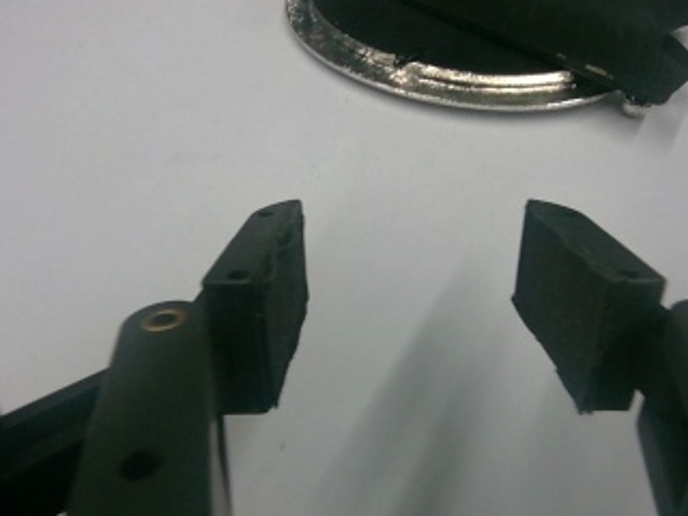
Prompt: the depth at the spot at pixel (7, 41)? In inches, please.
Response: 10.4

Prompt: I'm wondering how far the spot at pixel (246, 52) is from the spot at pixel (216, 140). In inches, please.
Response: 2.4

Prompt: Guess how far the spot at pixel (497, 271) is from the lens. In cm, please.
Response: 14.7

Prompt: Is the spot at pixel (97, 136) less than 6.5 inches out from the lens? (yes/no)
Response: No.

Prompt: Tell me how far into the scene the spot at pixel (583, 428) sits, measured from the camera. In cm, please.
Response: 11.9

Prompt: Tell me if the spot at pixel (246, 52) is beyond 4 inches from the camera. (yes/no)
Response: Yes.

